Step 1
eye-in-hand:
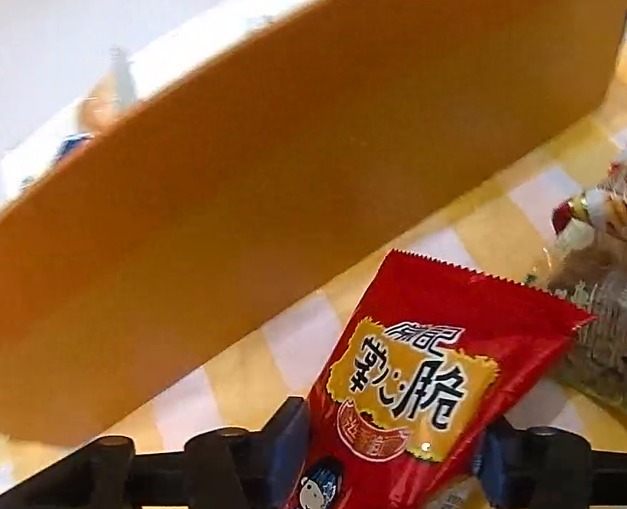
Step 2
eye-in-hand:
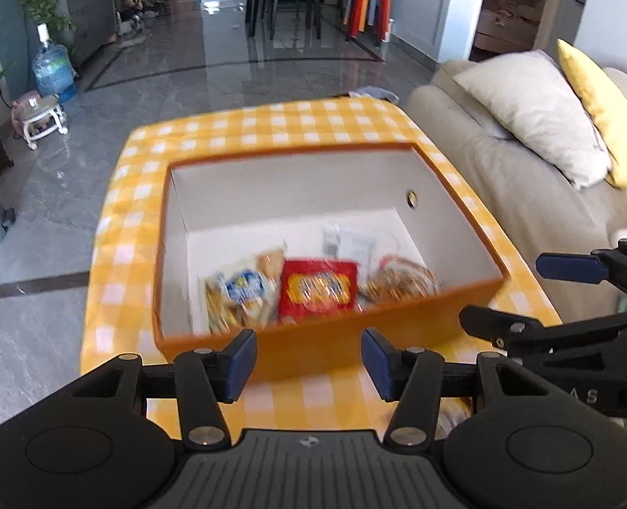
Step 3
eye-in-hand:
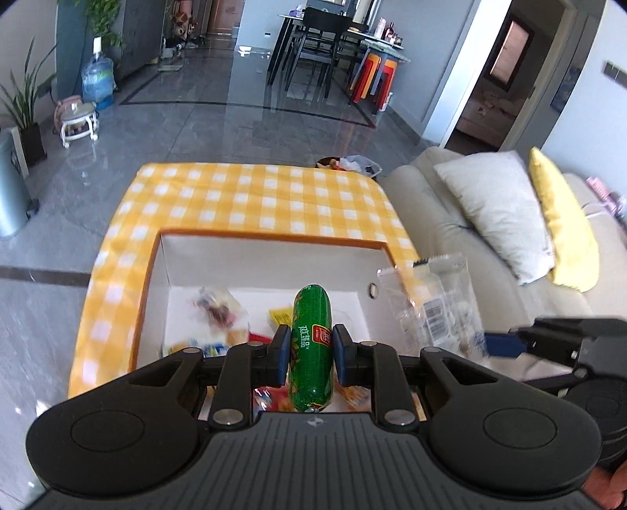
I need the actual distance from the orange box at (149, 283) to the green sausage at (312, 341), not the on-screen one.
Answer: Just about 0.216 m.
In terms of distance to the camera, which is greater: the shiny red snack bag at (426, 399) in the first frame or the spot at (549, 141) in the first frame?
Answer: The spot at (549, 141) in the first frame sits farther back.
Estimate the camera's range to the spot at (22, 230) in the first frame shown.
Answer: Around 0.109 m.
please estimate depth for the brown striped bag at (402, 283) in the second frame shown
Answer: 0.327 m from the camera.
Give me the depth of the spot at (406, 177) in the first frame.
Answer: It's roughly 0.170 m from the lens.
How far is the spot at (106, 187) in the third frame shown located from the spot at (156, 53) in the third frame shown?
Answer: ~2.462 m
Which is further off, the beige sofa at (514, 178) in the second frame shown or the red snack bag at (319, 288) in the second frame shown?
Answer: The beige sofa is the farther one.
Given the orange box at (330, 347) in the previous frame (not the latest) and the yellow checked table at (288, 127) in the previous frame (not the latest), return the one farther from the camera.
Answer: The yellow checked table is further.
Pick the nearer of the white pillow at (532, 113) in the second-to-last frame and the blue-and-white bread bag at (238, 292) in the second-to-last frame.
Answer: The blue-and-white bread bag is closer to the camera.
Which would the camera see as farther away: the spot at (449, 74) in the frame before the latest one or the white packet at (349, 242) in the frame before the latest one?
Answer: The more distant is the spot at (449, 74) in the frame before the latest one.
